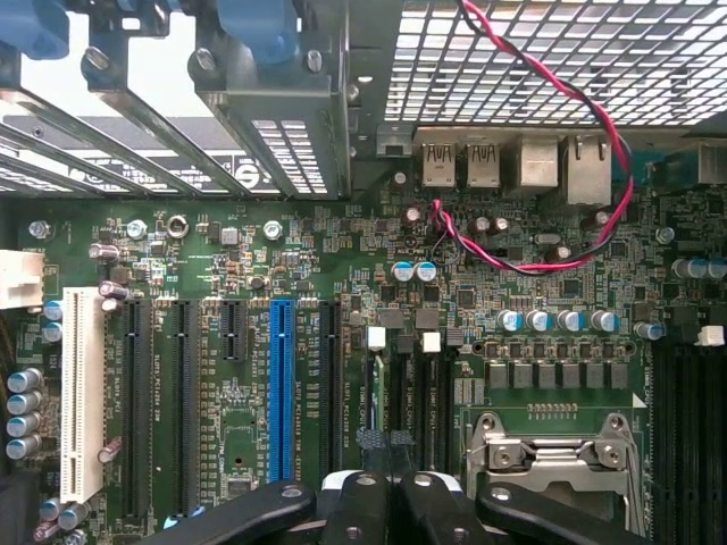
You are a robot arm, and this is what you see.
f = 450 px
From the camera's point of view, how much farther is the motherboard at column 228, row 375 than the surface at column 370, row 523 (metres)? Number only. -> 0.114
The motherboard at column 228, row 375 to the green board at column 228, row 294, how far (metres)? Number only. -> 0.035
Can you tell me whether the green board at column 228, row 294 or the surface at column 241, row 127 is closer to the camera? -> surface at column 241, row 127
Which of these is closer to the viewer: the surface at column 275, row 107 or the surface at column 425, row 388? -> surface at column 275, row 107
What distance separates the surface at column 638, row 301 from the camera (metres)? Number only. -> 0.197
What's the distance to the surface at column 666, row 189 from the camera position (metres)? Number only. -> 0.193
